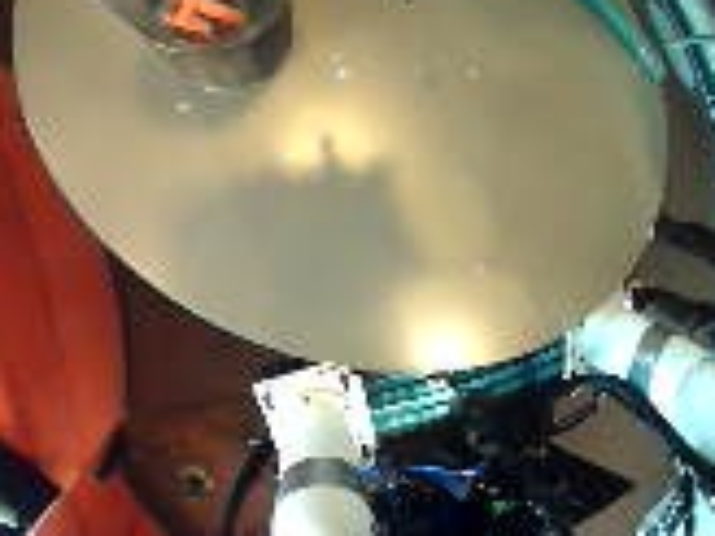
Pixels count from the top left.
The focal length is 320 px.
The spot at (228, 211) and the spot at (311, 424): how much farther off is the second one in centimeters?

5.9

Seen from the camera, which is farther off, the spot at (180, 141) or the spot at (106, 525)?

spot at (106, 525)

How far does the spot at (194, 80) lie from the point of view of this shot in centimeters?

24.8

